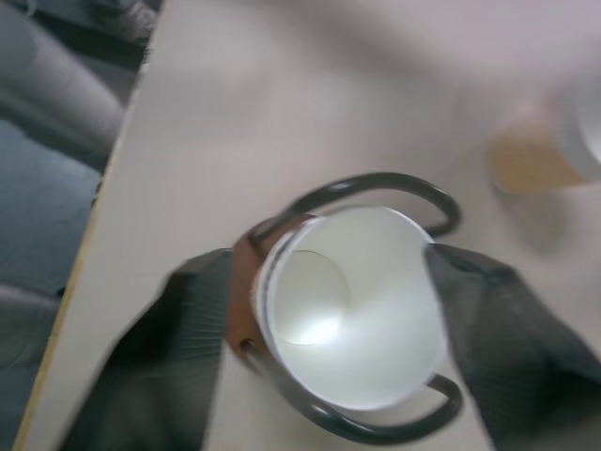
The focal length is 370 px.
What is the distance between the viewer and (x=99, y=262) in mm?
216

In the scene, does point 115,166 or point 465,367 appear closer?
point 465,367

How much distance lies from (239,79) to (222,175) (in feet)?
0.229

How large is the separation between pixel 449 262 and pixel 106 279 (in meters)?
0.197

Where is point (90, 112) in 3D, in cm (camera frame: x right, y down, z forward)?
(-24.4, -13.5, 43.7)

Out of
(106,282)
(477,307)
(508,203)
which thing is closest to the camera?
(477,307)

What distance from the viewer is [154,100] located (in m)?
0.236

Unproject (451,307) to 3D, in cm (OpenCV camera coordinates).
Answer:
(3.6, 1.9, 8.6)

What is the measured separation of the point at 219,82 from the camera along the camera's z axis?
0.818ft

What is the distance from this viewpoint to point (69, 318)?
0.681 feet

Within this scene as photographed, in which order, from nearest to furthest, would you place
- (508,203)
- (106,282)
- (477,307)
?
(477,307) → (106,282) → (508,203)

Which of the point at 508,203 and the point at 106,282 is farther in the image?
the point at 508,203

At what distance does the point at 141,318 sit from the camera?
2.56 inches

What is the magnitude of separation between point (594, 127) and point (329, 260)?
180mm

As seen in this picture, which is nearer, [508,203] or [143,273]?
[143,273]

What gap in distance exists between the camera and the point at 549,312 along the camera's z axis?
0.213 feet

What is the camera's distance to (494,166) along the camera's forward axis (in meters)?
0.296

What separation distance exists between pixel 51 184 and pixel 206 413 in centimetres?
104.3

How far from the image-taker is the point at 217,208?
23.7 cm

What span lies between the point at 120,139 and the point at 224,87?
7.6 cm

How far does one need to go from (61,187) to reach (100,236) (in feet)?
2.833

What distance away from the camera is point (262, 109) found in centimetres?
25.5

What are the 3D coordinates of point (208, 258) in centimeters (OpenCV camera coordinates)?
(-2.1, 0.8, 9.0)
